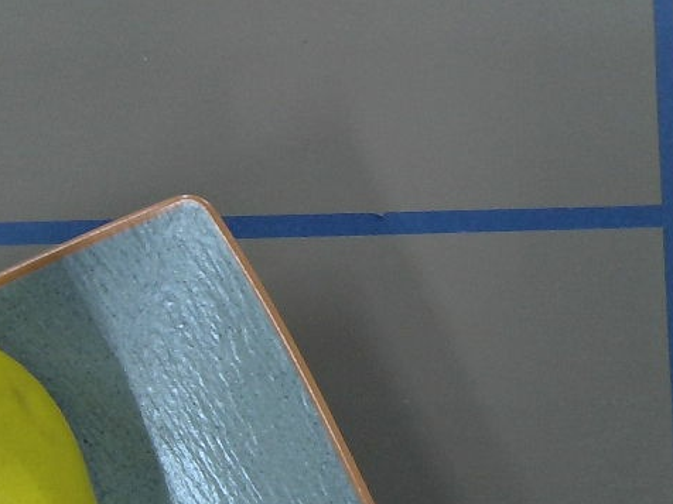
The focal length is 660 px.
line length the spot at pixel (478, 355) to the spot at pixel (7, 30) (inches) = 10.1
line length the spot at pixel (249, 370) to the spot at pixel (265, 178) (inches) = 3.7
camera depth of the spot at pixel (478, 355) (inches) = 11.7
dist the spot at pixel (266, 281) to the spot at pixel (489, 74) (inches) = 5.5
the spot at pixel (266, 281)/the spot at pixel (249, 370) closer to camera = spot at pixel (249, 370)
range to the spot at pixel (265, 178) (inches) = 11.6
